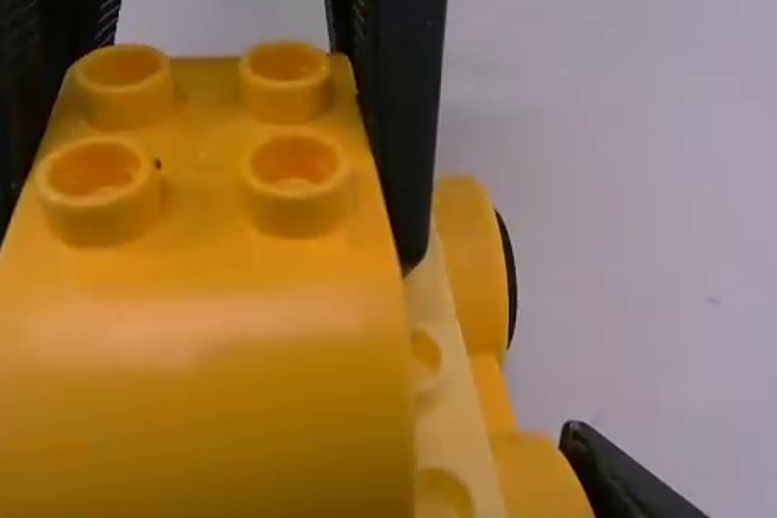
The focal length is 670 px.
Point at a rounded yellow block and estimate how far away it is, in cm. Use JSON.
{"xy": [465, 221], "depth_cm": 10.0}
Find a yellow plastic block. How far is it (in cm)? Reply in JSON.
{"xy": [194, 399], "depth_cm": 4.8}
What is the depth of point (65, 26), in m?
0.084
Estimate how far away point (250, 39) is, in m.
0.196
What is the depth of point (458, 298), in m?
0.095
